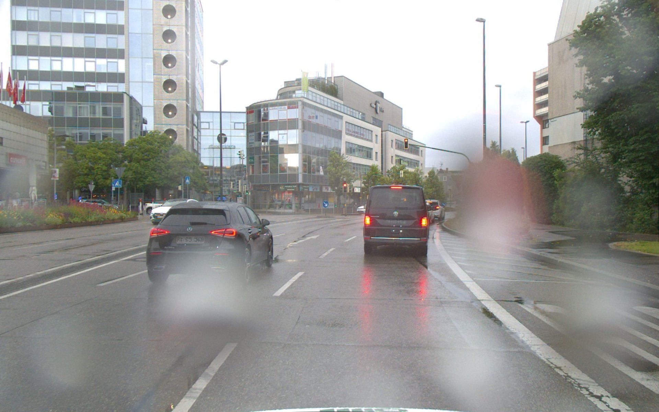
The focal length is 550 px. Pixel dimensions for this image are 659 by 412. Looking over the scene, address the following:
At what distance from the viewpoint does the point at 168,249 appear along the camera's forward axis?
9146 mm

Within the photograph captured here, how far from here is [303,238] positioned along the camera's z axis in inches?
842

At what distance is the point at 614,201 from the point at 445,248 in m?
11.4

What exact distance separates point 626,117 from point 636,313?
17.0 metres

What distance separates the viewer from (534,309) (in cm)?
806

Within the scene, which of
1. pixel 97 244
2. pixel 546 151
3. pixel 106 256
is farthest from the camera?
pixel 546 151

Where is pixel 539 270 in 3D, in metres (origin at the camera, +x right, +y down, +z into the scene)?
(4.65, 1.48, 12.62)

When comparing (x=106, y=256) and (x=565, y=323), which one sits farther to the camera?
(x=106, y=256)

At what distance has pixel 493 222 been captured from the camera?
2158 centimetres

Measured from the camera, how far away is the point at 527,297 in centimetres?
903

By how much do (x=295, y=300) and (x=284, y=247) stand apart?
30.2ft

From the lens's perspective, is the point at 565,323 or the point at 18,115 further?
the point at 18,115

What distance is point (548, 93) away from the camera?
35937 millimetres

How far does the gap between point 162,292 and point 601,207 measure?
2218 cm

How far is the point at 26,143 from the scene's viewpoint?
45.3 meters

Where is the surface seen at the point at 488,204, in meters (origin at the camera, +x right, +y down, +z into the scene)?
(6.32, 0.06, 22.82)

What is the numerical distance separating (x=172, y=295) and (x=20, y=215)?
18.6 meters

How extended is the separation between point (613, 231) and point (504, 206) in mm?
4484

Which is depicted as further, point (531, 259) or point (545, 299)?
point (531, 259)

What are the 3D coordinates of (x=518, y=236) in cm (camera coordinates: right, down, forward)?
(662, 117, 1995)

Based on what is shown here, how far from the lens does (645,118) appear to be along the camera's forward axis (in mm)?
21731

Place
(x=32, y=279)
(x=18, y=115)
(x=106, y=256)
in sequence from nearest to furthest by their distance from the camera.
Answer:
(x=32, y=279) → (x=106, y=256) → (x=18, y=115)

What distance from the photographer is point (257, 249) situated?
9235 mm
